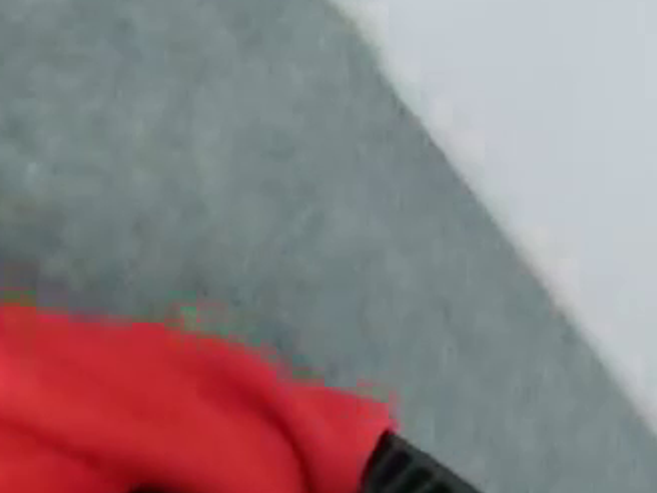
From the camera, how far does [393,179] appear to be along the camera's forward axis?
1.457ft

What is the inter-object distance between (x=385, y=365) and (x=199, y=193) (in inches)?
4.89

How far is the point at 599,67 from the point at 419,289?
0.444 feet

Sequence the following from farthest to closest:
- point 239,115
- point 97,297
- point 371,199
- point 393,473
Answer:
point 371,199
point 239,115
point 97,297
point 393,473

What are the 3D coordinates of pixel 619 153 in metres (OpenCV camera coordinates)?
(0.137, -0.044, 0.418)

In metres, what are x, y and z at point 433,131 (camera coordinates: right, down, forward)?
(0.054, -0.059, 0.460)

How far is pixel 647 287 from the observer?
46.7cm

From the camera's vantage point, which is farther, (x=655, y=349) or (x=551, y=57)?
(x=655, y=349)

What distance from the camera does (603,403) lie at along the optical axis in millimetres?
526

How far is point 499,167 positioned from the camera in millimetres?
458

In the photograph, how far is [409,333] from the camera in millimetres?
438

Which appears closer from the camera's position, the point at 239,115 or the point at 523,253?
the point at 239,115

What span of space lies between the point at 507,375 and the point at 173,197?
217 millimetres

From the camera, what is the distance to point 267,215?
39.1 cm

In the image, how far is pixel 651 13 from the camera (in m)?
0.363

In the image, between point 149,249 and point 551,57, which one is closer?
point 149,249

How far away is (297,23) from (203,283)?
0.435 ft

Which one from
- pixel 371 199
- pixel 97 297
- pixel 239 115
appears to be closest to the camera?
pixel 97 297

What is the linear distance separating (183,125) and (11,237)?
8.5 centimetres

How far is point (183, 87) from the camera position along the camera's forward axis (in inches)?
14.62

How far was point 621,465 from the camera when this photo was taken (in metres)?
0.532

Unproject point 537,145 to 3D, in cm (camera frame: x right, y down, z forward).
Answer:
(10.2, -5.0, 43.8)
